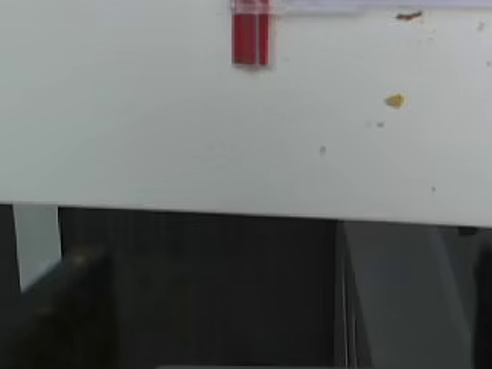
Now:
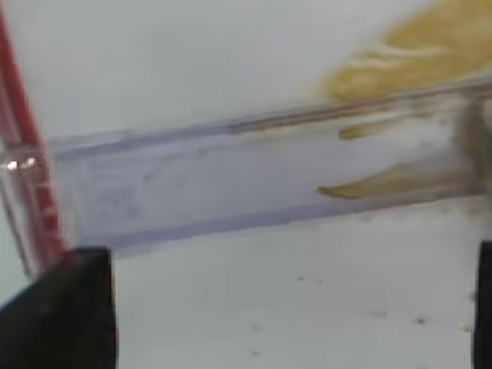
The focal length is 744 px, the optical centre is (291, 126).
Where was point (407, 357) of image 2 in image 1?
out of view
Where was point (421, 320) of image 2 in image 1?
out of view
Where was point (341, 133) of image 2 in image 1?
out of view
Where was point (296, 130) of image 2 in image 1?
out of view
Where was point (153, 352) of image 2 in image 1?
out of view
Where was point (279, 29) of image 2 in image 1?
out of view
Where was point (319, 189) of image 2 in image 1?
out of view
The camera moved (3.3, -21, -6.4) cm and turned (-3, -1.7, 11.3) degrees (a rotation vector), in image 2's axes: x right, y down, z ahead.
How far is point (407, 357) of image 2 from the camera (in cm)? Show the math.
In image 1: out of view, so can't triangulate
Depth ≈ 23.5 cm
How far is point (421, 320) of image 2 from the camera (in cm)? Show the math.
In image 1: out of view, so can't triangulate
Depth ≈ 23.0 cm
